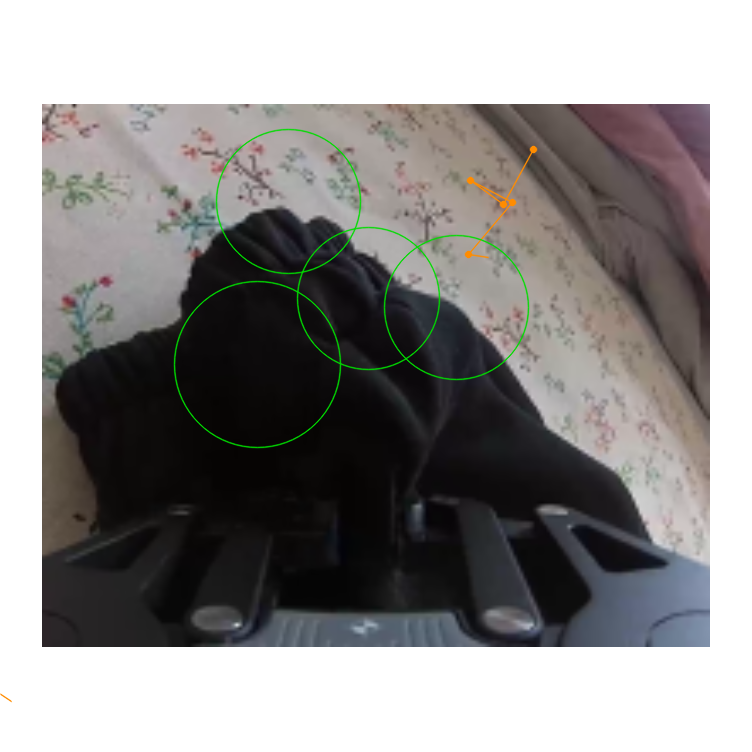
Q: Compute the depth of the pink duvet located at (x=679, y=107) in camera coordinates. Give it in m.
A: 0.484 m
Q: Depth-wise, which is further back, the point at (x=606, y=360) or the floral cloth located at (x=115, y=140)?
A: The point at (x=606, y=360)
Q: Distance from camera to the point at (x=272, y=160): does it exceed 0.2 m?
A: Yes
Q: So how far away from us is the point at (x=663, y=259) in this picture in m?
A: 0.545 m
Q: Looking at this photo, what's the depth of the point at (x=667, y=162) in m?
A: 0.486 m
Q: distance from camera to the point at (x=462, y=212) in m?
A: 0.364 m
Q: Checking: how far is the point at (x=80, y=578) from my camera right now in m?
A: 0.063 m
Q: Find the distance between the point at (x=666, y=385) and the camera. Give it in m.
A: 0.532 m
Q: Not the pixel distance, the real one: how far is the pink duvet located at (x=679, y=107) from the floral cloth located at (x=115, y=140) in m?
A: 0.644 m
